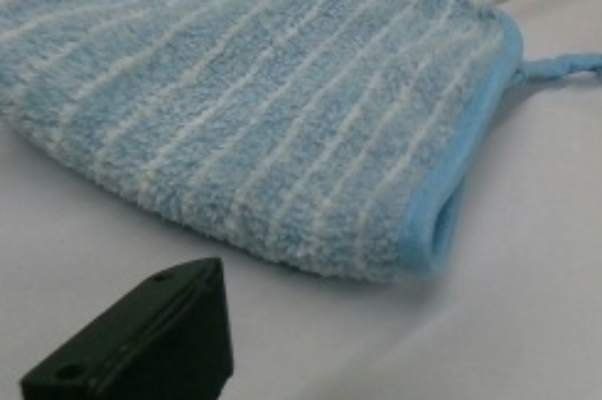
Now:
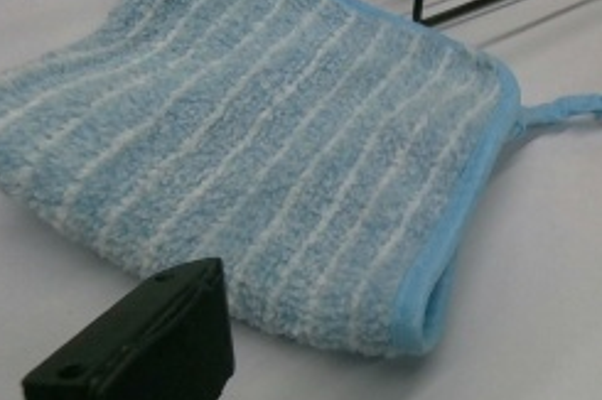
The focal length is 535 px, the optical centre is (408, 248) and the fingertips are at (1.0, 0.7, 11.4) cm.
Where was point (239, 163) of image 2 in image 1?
[240, 96]
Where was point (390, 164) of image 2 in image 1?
[394, 100]
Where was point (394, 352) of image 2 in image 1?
[401, 274]
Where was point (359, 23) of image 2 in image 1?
out of view
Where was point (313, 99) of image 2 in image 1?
[315, 41]
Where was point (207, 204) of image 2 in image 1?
[208, 133]
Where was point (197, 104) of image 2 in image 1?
[198, 38]
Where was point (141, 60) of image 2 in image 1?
out of view
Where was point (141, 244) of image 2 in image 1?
[139, 167]
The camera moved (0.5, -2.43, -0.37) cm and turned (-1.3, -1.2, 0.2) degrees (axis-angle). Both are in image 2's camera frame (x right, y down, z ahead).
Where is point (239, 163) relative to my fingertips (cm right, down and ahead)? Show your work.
Match in image 1: (240, 96)
Lens distortion: small
Without the rotation = (240, 96) rotated by (1.3, 1.2, -0.2) degrees = (251, 84)
Shift in y = 84 - 163 = -79 px
Pixels from centre = 84 - 248 = -164 px
Depth = (focal length * move down - pixels from centre * move ahead) / shift = (535 * (-2.43) - (-164) * (-0.37)) / (-79) = (-1300.05 - 60.68) / (-79) = -1360.73 / (-79) = 17.2 cm
Right of the camera = (x - centre x) * depth / focal length = (239 - 408) * 17.2 / 535 = -5.4 cm
Down from the camera = (y - centre y) * depth / focal length = (163 - 248) * 17.2 / 535 = -2.7 cm
From the fingertips = (right, down, depth) - fingertips = (-5.4, -2.7, 17.2) - (1.0, 0.7, 11.4) = (-6.4, -3.4, 5.8) cm
Between the fingers? no
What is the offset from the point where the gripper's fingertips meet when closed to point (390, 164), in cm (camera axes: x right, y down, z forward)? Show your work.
Match in image 1: (394, 100)
Lens distortion: small
Without the rotation = (394, 100) rotated by (1.3, 1.2, -0.2) degrees = (405, 87)
Shift in y = 87 - 164 = -77 px
Pixels from centre = 87 - 248 = -161 px
Depth = (focal length * move down - pixels from centre * move ahead) / shift = (535 * (-2.43) - (-161) * (-0.37)) / (-77) = (-1300.05 - 59.57) / (-77) = -1359.62 / (-77) = 17.7 cm
Right of the camera = (x - centre x) * depth / focal length = (390 - 408) * 17.7 / 535 = -0.6 cm
Down from the camera = (y - centre y) * depth / focal length = (164 - 248) * 17.7 / 535 = -2.8 cm
From the fingertips = (right, down, depth) - fingertips = (-0.6, -2.8, 17.7) - (1.0, 0.7, 11.4) = (-1.6, -3.5, 6.3) cm
Between the fingers? no
